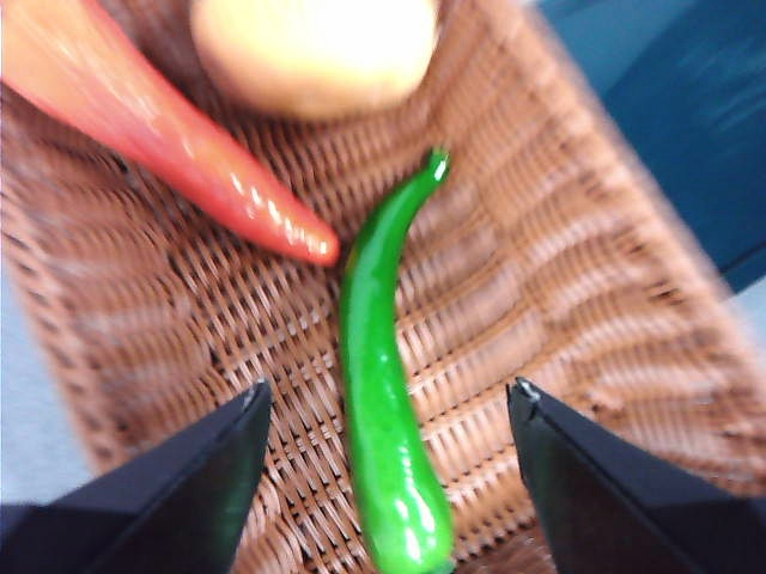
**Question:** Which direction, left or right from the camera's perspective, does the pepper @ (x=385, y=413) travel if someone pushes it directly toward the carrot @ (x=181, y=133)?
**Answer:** Left.

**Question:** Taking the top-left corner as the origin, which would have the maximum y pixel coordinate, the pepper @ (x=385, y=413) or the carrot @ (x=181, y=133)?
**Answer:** The pepper.

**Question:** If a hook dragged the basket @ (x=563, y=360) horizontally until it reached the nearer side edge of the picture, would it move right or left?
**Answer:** Right.

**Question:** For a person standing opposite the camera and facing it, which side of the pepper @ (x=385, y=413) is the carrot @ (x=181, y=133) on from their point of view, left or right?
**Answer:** Right.

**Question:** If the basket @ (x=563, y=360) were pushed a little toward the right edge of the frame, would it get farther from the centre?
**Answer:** Yes.

